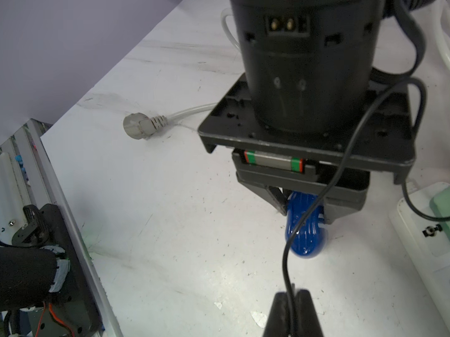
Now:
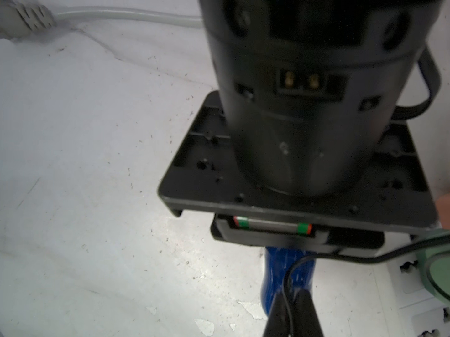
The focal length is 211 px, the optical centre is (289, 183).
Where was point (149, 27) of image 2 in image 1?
hidden
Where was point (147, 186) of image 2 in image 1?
[214, 208]
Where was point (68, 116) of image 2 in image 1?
[170, 173]
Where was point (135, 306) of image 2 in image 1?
[206, 302]
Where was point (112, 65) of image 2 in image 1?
[195, 138]
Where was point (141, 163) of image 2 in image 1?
[211, 193]
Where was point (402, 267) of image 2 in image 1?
[426, 233]
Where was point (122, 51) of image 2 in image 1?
hidden
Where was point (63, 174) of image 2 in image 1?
[165, 209]
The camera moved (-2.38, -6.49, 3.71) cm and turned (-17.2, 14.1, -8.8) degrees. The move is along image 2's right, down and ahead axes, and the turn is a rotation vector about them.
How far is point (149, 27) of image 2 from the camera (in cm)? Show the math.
In image 1: hidden, so can't triangulate
Depth ≈ 18.7 cm
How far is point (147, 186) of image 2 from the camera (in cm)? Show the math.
In image 1: (214, 208)
Lens distortion: small
Without the rotation = (214, 208) rotated by (17.2, -14.1, 8.8) degrees = (148, 125)
Disparity in y = 125 − 186 = -61 px
Pixels from centre = 125 − 183 = -58 px
Depth = (focal length × move down − pixels from centre × move ahead) / disparity = (211 × (-6.49) − (-58) × 3.71) / (-61) = (-1369.39 − (-215.18)) / (-61) = -1154.21 / (-61) = 18.9 cm
